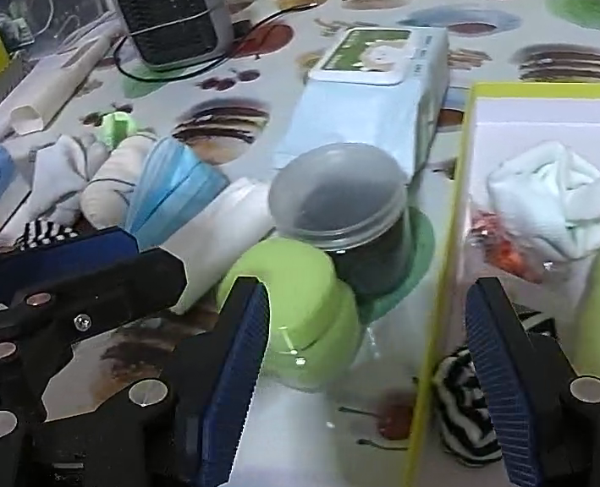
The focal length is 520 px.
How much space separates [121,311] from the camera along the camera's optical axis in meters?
0.142

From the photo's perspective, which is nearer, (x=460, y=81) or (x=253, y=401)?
(x=253, y=401)

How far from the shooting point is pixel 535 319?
0.216 metres

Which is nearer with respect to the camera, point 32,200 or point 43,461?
point 43,461

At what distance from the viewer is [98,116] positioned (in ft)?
1.708

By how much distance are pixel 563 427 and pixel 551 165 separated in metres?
0.183

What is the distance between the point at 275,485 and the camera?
0.221 meters

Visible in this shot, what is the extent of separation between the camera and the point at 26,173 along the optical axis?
474mm

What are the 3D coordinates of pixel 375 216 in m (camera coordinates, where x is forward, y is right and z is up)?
(0.238, 0.035, 0.012)

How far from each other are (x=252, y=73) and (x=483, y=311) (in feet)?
1.451

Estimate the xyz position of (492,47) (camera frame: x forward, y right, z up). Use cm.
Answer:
(43.2, 17.7, 17.8)

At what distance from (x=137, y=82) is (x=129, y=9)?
92 millimetres

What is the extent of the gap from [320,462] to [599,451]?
18.0 centimetres

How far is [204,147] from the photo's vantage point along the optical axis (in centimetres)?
42.3

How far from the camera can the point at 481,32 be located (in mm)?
459

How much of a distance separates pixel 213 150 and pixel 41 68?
48.8 centimetres

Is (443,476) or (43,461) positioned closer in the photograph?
(43,461)

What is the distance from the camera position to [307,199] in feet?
0.848

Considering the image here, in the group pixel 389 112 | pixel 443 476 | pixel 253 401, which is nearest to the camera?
pixel 443 476

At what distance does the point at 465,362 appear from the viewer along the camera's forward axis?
20.4 cm

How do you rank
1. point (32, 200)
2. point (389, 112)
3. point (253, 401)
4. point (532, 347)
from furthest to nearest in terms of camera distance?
point (32, 200) > point (389, 112) > point (253, 401) > point (532, 347)

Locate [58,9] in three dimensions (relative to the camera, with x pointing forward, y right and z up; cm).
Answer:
(74.1, -41.7, 36.9)

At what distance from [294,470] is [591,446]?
7.16 inches
